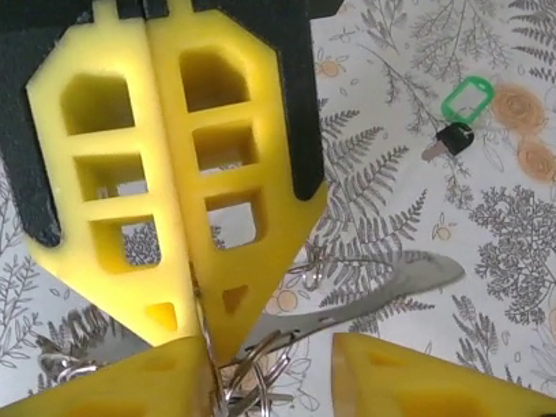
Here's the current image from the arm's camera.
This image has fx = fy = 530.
From the camera's view, which way should the gripper move to reach the green-headed key @ (x=461, y=100): right or left? -> Right.
Cutting the print down the middle and keeping only the left piece, would you still have most of the flat grey strip @ (x=386, y=289)? -> No.
